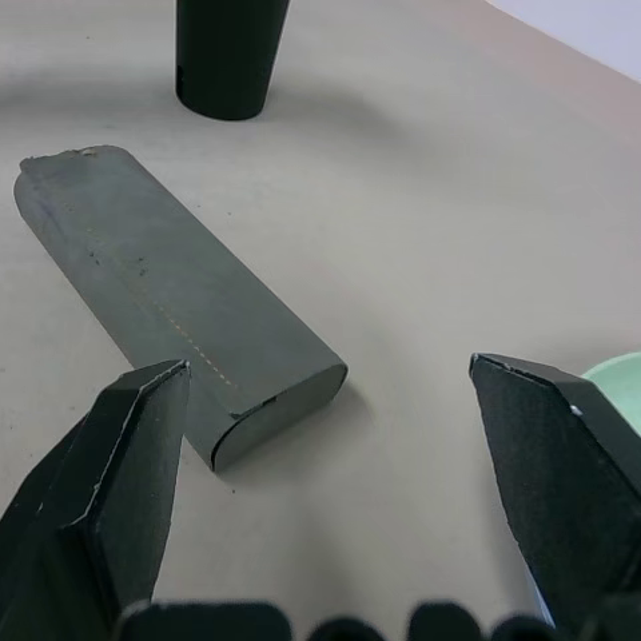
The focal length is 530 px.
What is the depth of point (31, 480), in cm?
6.6
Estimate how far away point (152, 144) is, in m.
0.275
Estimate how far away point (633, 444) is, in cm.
6.7
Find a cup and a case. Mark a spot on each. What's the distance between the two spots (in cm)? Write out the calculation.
Cup: at (229, 54), depth: about 27.6 cm
Case: at (179, 314), depth: about 16.1 cm
Offset across the image: about 13.9 cm
Depth offset = 27.6 - 16.1 = 11.5 cm
Distance = sqrt(offset across the image^2 + depth offset^2) = sqrt(13.9^2 + 11.5^2) = 18.0 cm
